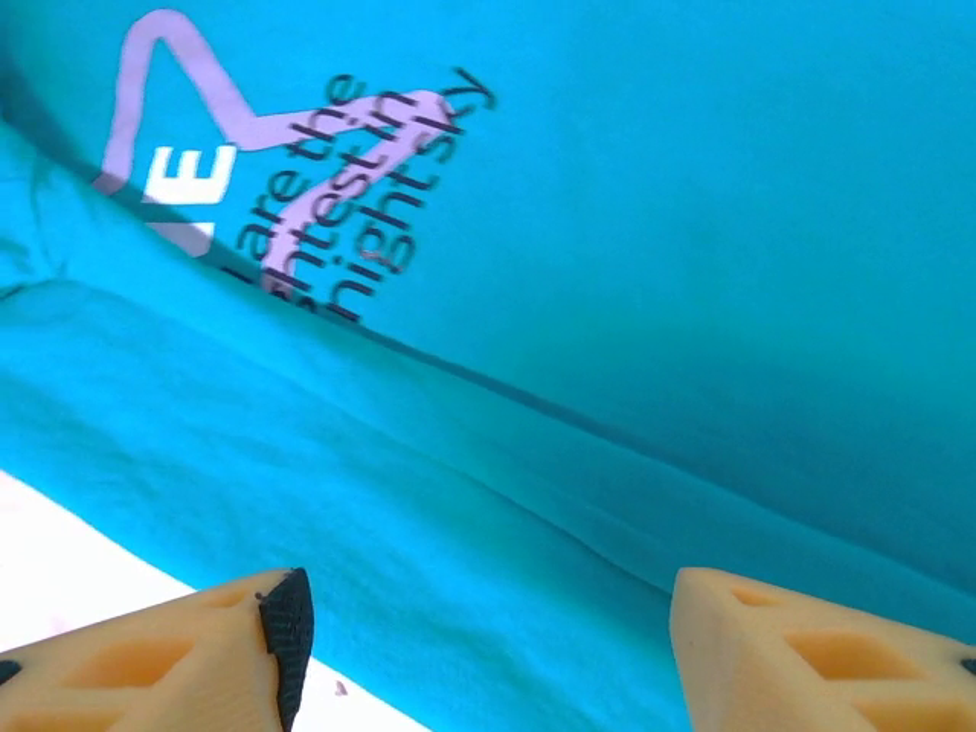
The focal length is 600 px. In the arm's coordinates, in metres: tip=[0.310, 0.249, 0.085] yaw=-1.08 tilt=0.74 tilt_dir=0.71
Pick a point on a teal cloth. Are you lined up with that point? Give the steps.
Teal cloth: pixel (504, 505)
Where the gripper would land if lowered straight down: (540, 572)
Offset right in the image: about -0.009 m
Offset up in the image: about 0.017 m
Image right, in the arm's axes = (cos(yaw), sin(yaw)) = (cos(-1.08), sin(-1.08)) = (0.471, -0.882)
Image up, in the arm's axes = (-sin(yaw), cos(yaw)) = (0.882, 0.471)
Move = offset right * image right + offset up * image up = -0.009 * (0.471, -0.882) + 0.017 * (0.882, 0.471) = (0.011, 0.016) m
New position = tip + move = (0.310, 0.249) + (0.011, 0.016) = (0.321, 0.265) m
Distance to move = sqrt(0.011^2 + 0.016^2) = 0.019 m
Lined up (within 0.02 m)? 0.019 < 0.02, so yes
